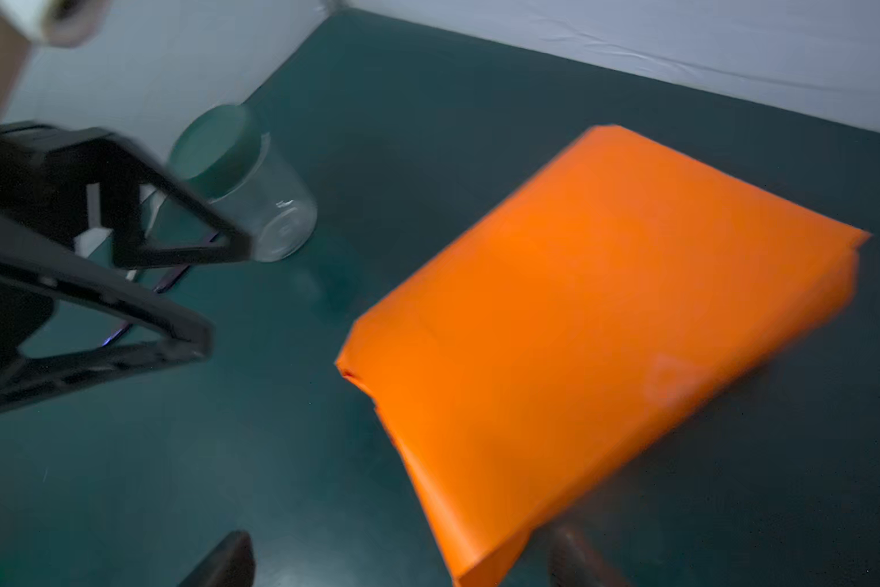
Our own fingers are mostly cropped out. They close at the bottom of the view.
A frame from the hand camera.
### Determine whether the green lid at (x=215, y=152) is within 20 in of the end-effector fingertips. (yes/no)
yes

